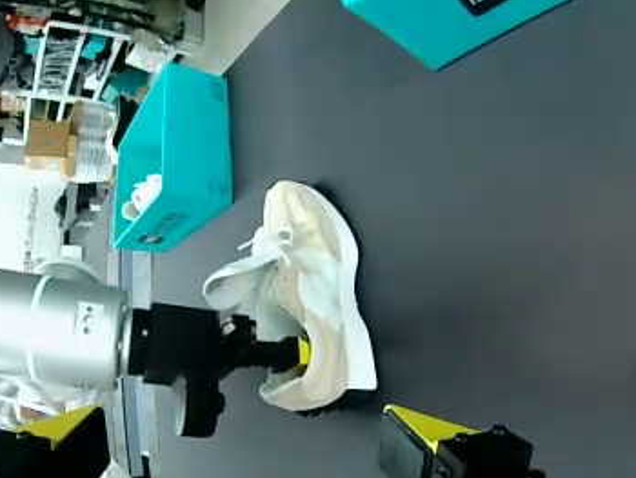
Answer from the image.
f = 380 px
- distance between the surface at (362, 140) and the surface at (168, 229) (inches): 19.2
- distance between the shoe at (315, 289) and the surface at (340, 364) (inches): 3.3
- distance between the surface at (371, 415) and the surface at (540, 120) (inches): 13.8
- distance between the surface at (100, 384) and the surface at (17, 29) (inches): 142.3
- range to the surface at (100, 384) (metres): 0.261
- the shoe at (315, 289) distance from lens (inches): 15.7
